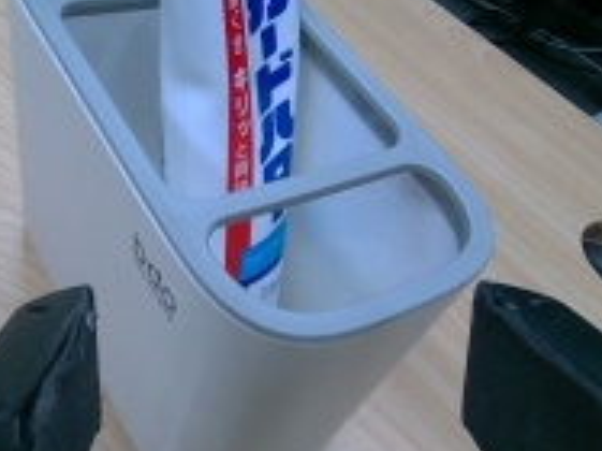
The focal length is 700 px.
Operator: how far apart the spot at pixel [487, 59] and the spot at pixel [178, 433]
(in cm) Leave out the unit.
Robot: 33.8
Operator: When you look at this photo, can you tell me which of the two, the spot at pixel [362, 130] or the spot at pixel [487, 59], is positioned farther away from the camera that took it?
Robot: spot at pixel [487, 59]
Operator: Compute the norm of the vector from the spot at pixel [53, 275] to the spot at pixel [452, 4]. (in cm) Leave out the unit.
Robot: 193.9
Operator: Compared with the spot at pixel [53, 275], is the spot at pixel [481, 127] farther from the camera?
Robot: yes
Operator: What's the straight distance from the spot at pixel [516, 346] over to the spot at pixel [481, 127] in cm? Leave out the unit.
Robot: 32.6
